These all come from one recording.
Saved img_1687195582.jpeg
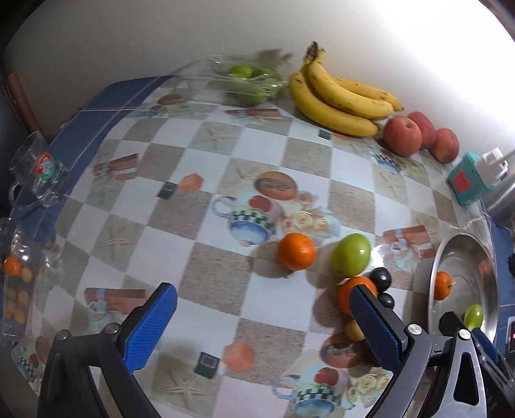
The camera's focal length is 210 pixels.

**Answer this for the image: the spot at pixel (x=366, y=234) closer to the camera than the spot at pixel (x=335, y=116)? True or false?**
true

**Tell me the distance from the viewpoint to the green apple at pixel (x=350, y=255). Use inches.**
Approximately 7.0 inches.

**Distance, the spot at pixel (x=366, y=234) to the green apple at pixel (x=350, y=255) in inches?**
About 2.5 inches apart.

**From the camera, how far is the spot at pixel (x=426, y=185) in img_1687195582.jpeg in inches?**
Close to 10.7 inches.

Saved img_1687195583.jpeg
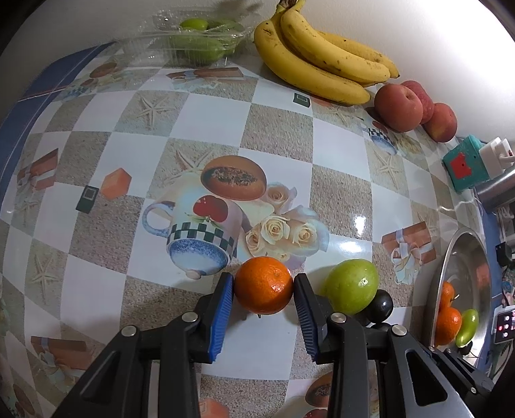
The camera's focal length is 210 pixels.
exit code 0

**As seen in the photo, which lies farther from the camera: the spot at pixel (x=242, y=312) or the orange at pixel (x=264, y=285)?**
That would be the spot at pixel (x=242, y=312).

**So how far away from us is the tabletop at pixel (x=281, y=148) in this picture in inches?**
The camera is 7.3 inches from the tabletop at pixel (x=281, y=148).

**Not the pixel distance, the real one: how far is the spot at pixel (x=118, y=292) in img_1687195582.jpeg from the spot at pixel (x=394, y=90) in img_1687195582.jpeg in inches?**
The distance is about 22.7 inches.

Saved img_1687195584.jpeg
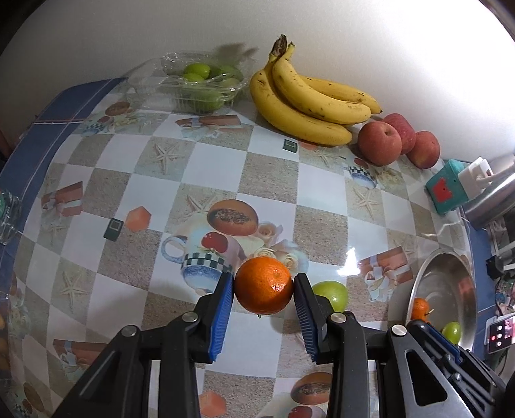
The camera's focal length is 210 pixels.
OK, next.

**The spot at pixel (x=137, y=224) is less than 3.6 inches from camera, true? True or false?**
false

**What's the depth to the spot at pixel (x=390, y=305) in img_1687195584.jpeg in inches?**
The camera is 7.7 inches from the spot at pixel (x=390, y=305) in img_1687195584.jpeg.

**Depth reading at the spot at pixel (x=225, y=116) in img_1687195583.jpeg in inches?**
It's 7.4 inches away.

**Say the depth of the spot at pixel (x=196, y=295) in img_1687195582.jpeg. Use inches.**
About 7.3 inches.

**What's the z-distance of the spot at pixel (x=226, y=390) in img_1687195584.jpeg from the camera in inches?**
About 5.3 inches.

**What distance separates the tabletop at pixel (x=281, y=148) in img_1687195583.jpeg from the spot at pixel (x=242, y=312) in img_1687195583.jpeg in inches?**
5.6 inches or so.

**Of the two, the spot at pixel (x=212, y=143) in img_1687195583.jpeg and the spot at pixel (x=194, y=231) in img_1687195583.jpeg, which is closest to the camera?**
The spot at pixel (x=194, y=231) in img_1687195583.jpeg is nearer the lens.

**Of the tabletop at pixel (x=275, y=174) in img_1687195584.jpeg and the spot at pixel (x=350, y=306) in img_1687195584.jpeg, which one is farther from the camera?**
It's the tabletop at pixel (x=275, y=174) in img_1687195584.jpeg.

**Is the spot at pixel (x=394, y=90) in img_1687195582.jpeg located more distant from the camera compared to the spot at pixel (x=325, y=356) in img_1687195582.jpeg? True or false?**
true

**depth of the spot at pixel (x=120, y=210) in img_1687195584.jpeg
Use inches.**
Around 7.8 inches.

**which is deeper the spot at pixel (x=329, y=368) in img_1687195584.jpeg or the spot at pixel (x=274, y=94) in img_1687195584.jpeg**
The spot at pixel (x=274, y=94) in img_1687195584.jpeg lies farther out.

